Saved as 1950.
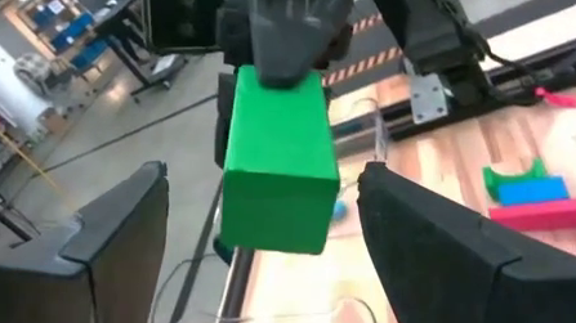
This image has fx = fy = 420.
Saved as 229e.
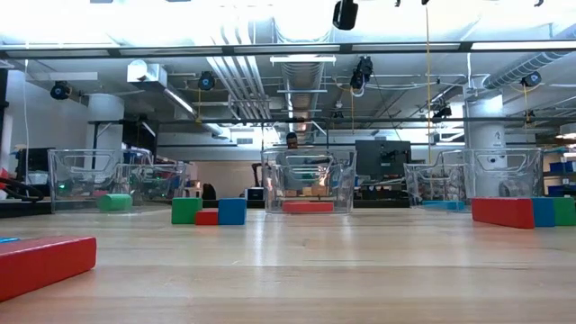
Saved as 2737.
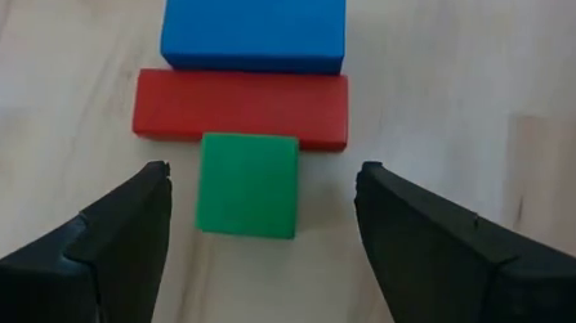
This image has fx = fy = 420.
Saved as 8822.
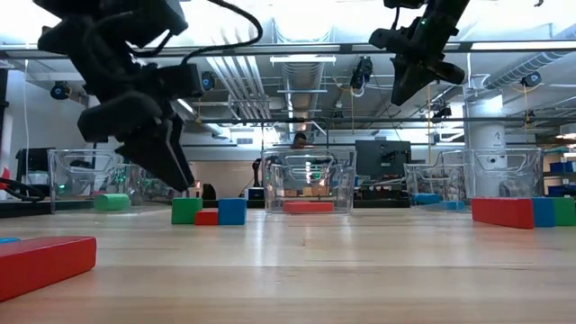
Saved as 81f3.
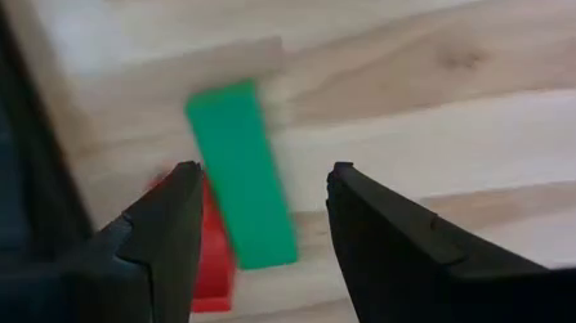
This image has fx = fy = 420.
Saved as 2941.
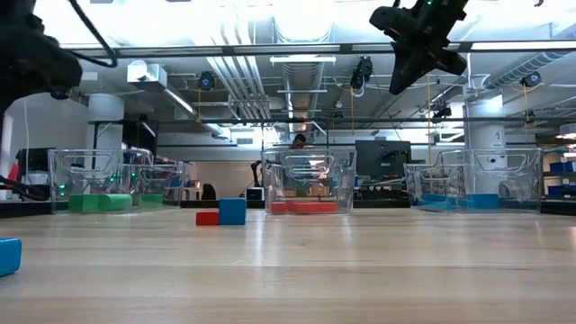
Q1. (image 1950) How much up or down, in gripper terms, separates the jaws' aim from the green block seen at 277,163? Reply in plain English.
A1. That's 0.5 centimetres up, gripper frame.

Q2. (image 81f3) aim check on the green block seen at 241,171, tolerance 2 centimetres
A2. No.

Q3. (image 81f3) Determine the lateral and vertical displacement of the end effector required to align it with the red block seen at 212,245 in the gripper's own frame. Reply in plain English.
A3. Move 1.8 centimetres left and 7.2 centimetres down.

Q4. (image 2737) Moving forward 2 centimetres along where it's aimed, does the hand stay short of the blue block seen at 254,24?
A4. Yes.

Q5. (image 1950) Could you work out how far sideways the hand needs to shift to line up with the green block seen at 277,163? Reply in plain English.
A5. Estimate: 0.3 centimetres right.

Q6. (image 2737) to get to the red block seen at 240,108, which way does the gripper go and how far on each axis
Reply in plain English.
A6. I'd say 0.6 centimetres left, 0.7 centimetres up and 3.6 centimetres forward.

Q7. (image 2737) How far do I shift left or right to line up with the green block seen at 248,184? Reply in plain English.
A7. Close to 0.4 centimetres left.

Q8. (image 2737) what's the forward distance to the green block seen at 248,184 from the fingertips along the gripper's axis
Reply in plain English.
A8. Approximately 1.2 centimetres.

